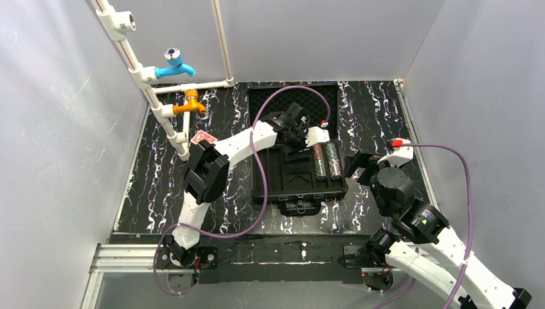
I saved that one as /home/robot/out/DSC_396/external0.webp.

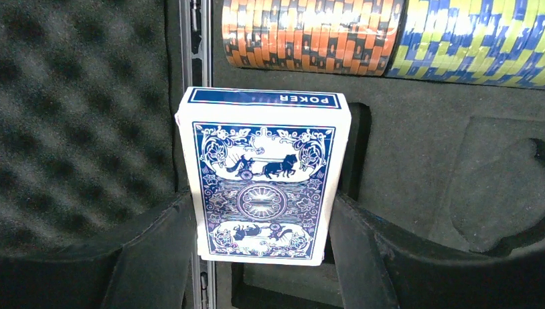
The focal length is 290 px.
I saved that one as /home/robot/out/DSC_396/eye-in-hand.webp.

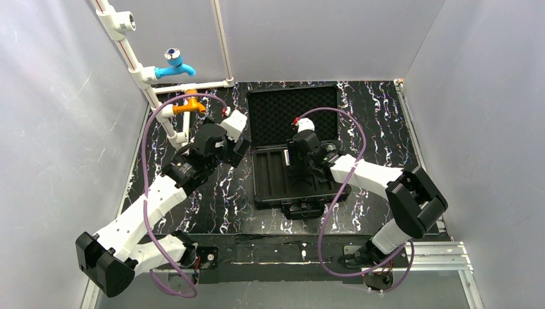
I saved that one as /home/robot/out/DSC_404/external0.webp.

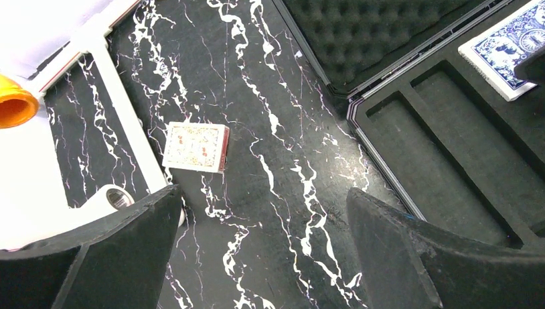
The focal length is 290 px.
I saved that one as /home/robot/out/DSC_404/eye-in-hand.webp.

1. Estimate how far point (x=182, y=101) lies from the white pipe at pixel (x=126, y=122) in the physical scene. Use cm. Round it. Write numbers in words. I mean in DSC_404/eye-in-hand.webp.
nine centimetres
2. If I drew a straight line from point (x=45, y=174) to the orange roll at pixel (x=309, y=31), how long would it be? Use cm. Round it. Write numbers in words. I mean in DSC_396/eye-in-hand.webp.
fourteen centimetres
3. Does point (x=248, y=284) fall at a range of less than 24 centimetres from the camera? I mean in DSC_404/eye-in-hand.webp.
no
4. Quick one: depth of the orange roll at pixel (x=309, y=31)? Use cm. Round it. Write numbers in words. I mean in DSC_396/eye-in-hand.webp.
eleven centimetres
